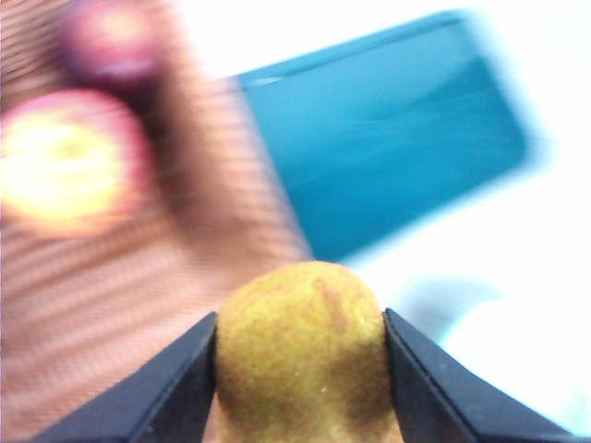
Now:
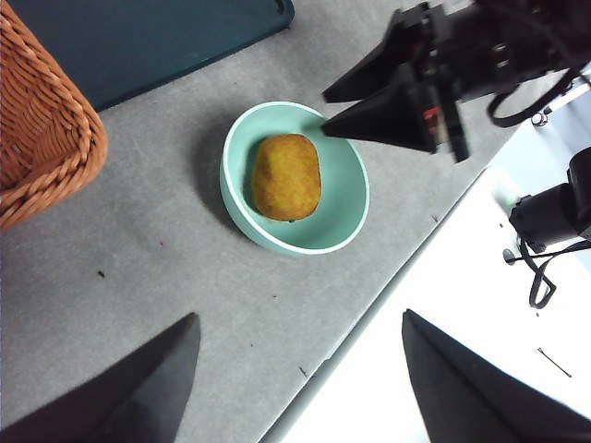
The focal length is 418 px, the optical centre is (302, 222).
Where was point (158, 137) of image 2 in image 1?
hidden
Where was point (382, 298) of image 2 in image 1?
out of view
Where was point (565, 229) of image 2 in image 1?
out of view
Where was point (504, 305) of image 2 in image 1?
out of view
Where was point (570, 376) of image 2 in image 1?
out of view
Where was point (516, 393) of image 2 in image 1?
on the gripper
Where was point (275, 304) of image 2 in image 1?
out of view
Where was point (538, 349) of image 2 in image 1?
out of view
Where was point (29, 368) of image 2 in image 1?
out of view
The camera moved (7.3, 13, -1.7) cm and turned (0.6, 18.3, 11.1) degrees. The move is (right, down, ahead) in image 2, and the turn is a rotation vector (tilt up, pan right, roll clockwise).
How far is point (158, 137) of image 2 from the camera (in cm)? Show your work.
Match in image 1: hidden, so can't triangulate
Estimated depth ≈ 32.1 cm
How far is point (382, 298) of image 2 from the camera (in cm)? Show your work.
Match in image 1: out of view, so can't triangulate
Estimated depth ≈ 37.5 cm
